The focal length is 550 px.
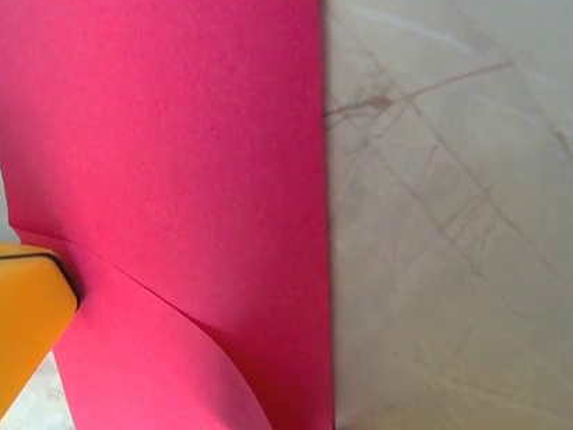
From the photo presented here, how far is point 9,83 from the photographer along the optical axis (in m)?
0.114

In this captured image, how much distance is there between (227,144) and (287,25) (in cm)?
1.9

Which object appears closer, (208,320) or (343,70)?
(343,70)

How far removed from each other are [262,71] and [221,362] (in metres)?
0.053

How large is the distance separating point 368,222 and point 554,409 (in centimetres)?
3.1

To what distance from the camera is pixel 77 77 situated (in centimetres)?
9.8

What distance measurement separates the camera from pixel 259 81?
74 millimetres

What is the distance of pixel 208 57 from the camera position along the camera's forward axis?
0.078m

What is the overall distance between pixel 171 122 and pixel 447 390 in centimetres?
5.6

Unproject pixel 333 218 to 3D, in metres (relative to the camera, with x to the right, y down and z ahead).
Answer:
(0.006, 0.001, 0.075)

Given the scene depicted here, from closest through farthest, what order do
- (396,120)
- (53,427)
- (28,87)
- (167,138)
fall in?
(396,120)
(167,138)
(28,87)
(53,427)

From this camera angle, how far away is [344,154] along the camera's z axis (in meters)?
0.071

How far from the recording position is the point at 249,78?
0.075 metres

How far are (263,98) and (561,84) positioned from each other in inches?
1.39

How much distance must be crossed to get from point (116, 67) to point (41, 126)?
1.23 inches

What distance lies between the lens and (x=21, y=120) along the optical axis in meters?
0.116

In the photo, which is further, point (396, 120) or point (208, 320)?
point (208, 320)

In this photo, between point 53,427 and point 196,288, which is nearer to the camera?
point 196,288

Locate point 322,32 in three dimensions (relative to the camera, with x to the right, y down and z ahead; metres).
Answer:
(0.004, -0.021, 0.067)

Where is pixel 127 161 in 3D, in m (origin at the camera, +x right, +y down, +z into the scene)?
(-0.028, -0.010, 0.097)

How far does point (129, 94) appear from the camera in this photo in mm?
91

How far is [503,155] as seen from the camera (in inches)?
2.33

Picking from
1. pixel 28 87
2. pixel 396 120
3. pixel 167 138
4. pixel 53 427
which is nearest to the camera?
pixel 396 120
